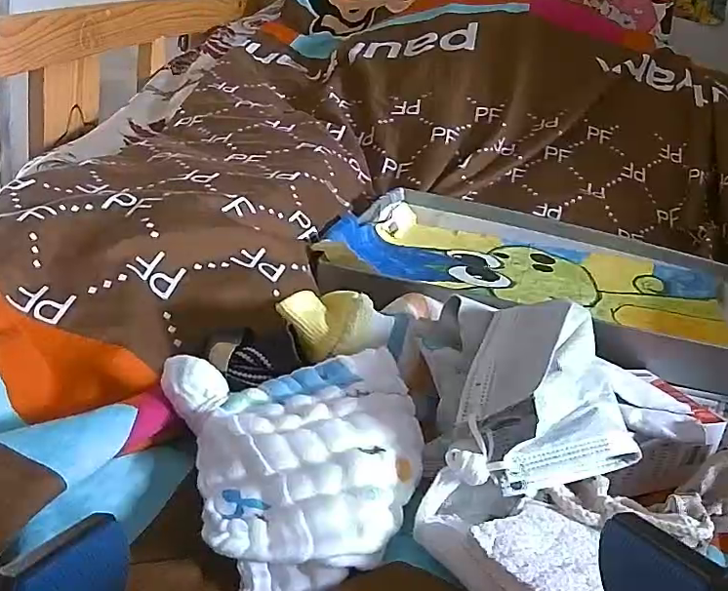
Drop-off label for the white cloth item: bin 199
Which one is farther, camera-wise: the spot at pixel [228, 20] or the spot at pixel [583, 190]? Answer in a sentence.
The spot at pixel [228, 20] is further away.
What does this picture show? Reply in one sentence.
It shows a cluttered bed with a patterned blanket, a puffy white cloth item, a white face mask, and a long box with a colorful cartoon drawing, seen between two dark gripper tips.
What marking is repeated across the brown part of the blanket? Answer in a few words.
White letters "PF"
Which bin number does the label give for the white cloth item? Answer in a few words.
Bin 199
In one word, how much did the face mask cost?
Unknown
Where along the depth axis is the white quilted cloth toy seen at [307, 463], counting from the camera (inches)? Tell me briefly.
Roughly 12.1 in.
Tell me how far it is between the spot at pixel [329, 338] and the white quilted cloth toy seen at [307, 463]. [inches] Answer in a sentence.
I'd say 3.7 in.
